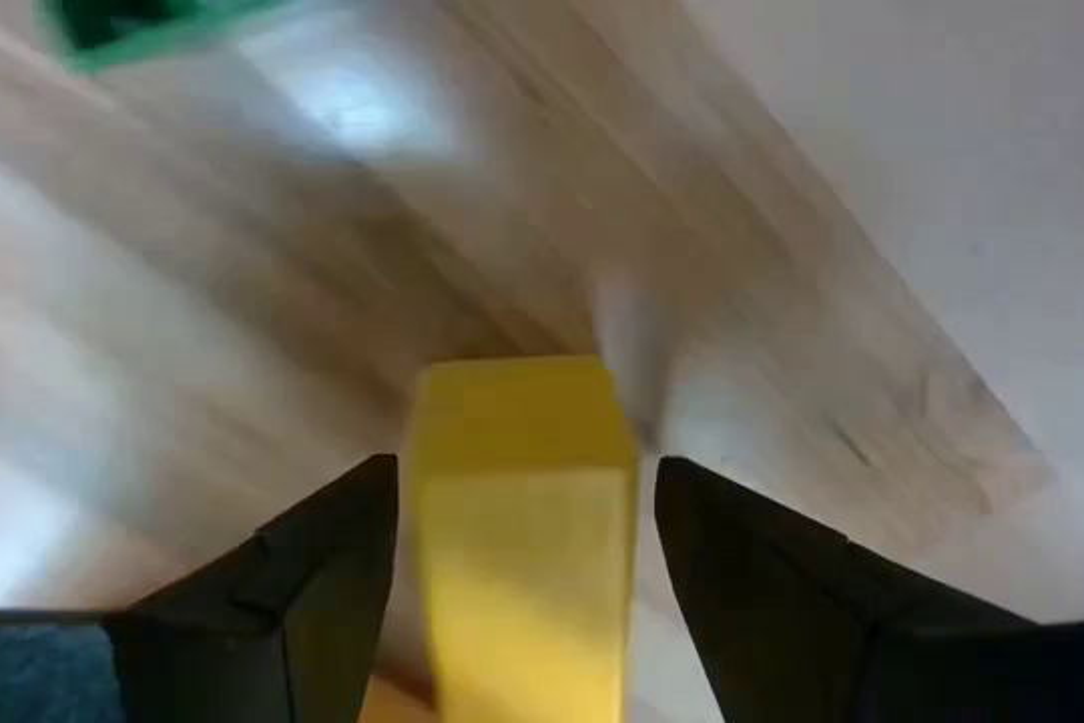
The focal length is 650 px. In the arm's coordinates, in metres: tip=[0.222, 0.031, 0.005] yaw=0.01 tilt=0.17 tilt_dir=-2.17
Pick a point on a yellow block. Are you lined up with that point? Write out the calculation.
Yellow block: pixel (520, 511)
Where the gripper would land: (529, 480)
Error right in the image ≈ -0.001 m
Error up in the image ≈ 0.008 m, ignoring height (the point only appears below the landing spot because of the viewpoint)
Image right, in the arm's axes = (cos(yaw), sin(yaw)) = (cos(0.01), sin(0.01)) = (1.000, 0.010)
Image up, in the arm's axes = (-sin(yaw), cos(yaw)) = (-0.010, 1.000)
Move = error right × image right + error up × image up = -0.001 × (1.000, 0.010) + 0.008 × (-0.010, 1.000) = (-0.001, 0.008) m
Goal = tip + move = (0.222, 0.031) + (-0.001, 0.008) = (0.221, 0.039) m
Length of the move = √((-0.001)² + 0.008²) = 0.008 m
Lined up (within 0.02 m)? 0.008 < 0.02, so yes
